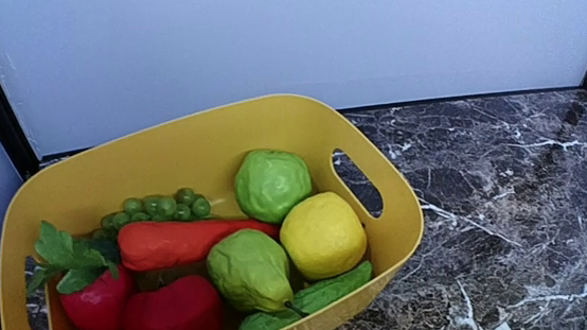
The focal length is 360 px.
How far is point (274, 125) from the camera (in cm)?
36.4
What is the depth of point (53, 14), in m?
0.38
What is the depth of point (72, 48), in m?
0.41
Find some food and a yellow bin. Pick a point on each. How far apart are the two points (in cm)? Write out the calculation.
Food: pixel (323, 239), depth ≈ 28.8 cm
Yellow bin: pixel (196, 151), depth ≈ 35.3 cm
Difference across the image ≈ 13.5 cm
Depth difference = 35.3 − 28.8 = 6.5 cm
Straight-line distance = √(difference across the image² + depth difference²) = √(13.5² + 6.5²) = 15.0 cm
